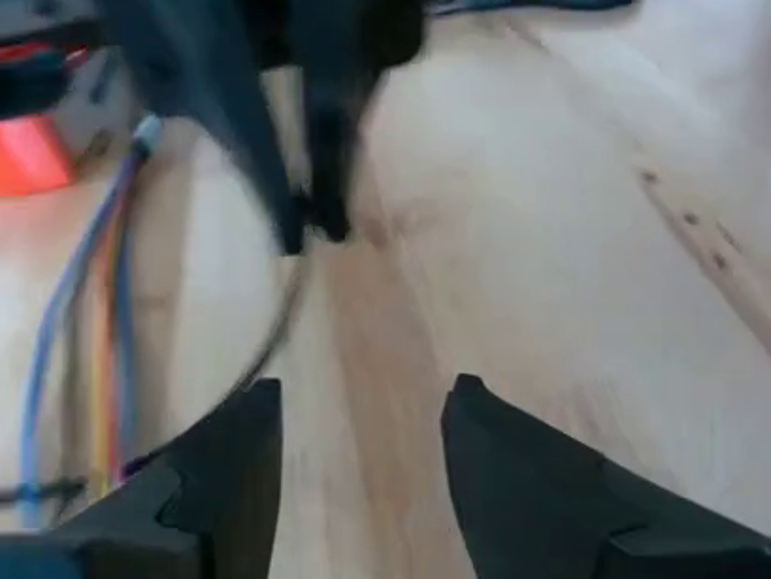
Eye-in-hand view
Does this frame include the dark thin strip? Return JSON.
=> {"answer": true}
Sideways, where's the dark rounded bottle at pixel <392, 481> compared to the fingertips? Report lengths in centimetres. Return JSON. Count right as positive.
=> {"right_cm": null}
